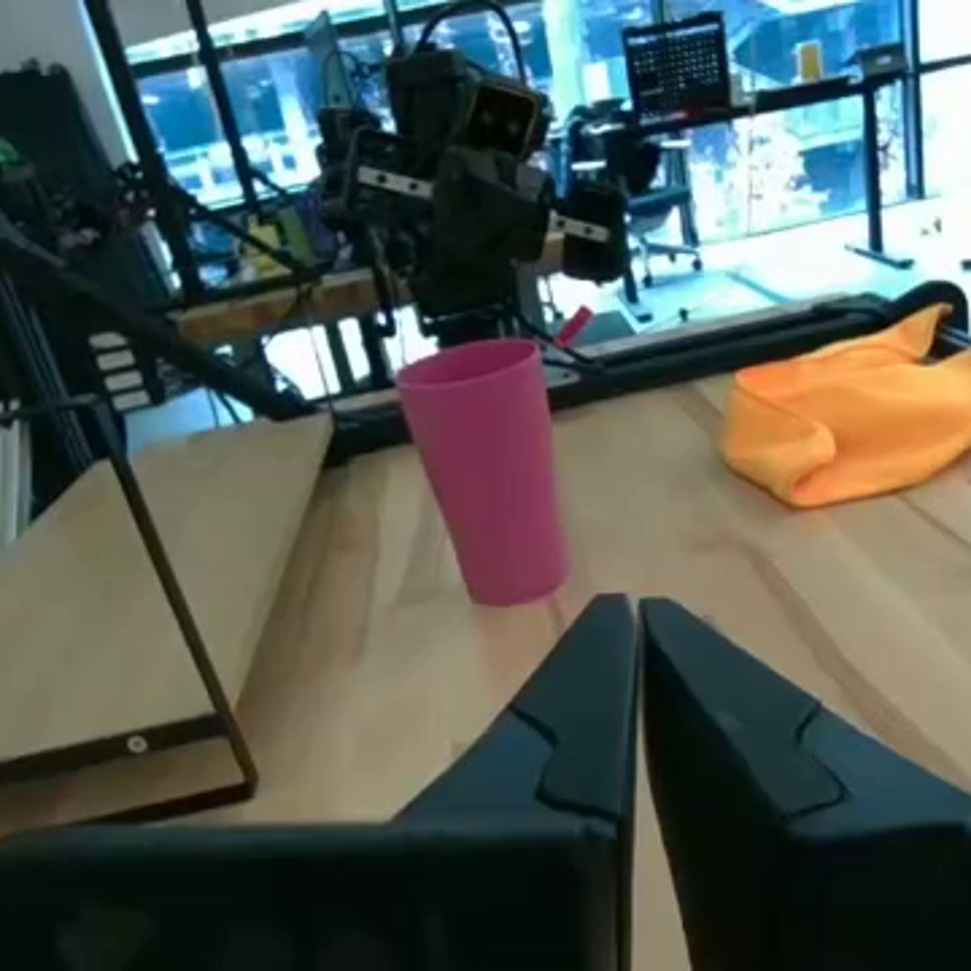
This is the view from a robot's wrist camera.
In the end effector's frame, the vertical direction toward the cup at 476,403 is down.
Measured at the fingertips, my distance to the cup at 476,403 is 32.8 cm.
